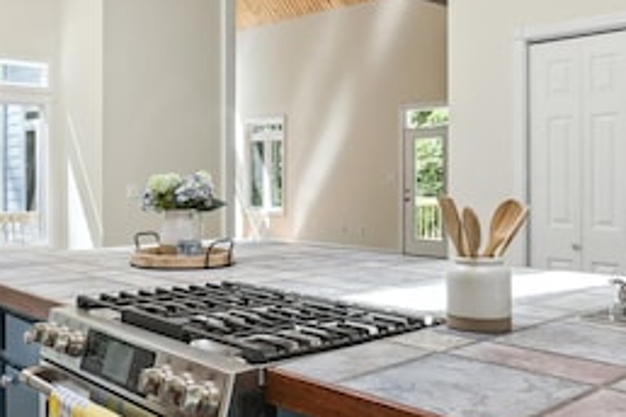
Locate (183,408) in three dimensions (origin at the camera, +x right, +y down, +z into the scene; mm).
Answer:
(-225, 341, 1349)

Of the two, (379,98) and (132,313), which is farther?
(379,98)

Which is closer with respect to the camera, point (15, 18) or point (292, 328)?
point (292, 328)

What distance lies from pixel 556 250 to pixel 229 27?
3.81 m

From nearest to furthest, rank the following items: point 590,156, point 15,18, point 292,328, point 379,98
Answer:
point 292,328, point 590,156, point 15,18, point 379,98

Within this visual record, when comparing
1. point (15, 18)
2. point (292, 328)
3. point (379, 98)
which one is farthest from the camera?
point (379, 98)

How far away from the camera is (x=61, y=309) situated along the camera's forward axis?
6.10 feet

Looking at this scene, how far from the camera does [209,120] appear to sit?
696cm

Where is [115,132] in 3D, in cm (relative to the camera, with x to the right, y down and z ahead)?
(-170, -65, 660)

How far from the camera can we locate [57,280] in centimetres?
234

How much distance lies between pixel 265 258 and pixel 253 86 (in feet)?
33.5

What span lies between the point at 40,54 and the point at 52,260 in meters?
5.01

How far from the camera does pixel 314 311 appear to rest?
1792 mm

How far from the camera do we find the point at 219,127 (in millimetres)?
7006

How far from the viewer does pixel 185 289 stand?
6.99ft

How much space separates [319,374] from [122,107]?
569 centimetres

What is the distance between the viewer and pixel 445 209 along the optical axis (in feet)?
5.35

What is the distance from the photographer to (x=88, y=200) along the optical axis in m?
6.84

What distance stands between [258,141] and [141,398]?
1157 centimetres

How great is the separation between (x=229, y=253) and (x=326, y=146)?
30.0 feet

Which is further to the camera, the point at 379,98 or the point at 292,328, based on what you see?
the point at 379,98

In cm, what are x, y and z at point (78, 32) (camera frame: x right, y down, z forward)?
(-214, -160, 699)

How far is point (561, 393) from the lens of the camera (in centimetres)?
122
